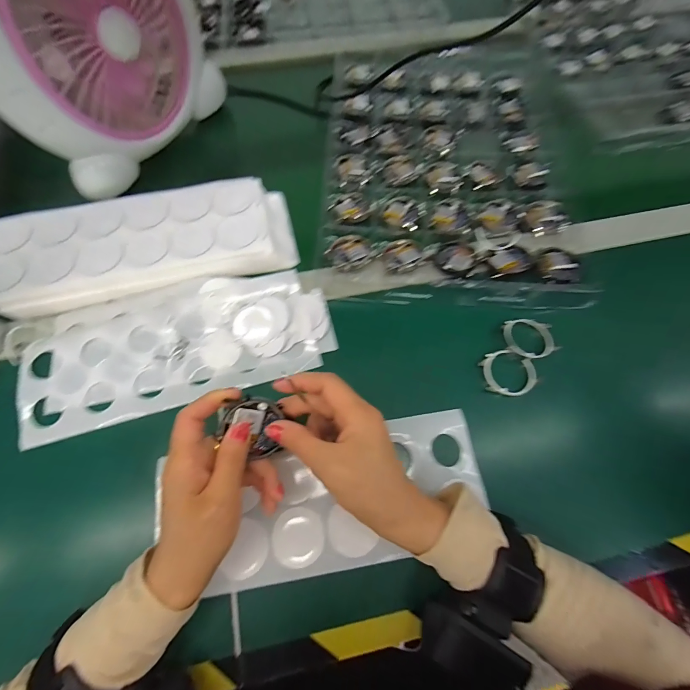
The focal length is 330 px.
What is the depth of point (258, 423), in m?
0.24
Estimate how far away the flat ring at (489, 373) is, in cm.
32.5
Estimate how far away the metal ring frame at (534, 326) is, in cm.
33.7
